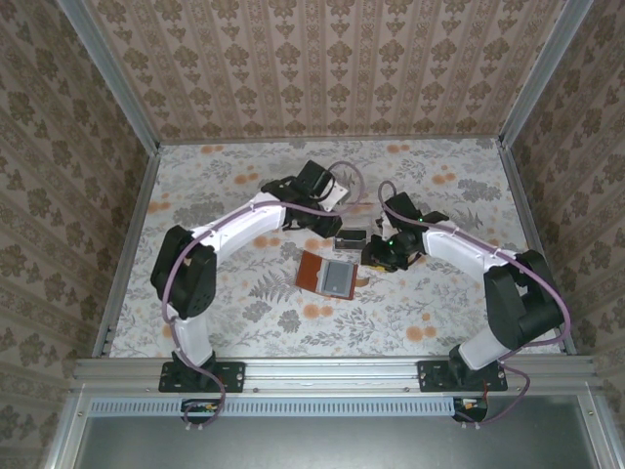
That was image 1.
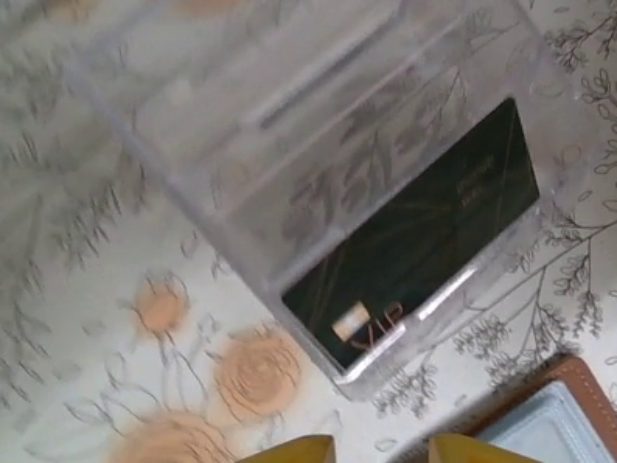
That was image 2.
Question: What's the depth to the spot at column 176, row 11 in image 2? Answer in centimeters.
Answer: about 20.7 cm

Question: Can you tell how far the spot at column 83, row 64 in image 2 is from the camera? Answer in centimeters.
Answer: about 20.4 cm

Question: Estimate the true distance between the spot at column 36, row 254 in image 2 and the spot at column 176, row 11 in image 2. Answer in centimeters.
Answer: about 9.1 cm

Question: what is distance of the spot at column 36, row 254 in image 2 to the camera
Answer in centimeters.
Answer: about 20.0 cm

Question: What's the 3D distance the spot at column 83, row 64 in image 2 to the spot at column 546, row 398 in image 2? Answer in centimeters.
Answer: about 18.7 cm

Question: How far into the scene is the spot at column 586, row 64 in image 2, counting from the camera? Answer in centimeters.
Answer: about 21.4 cm

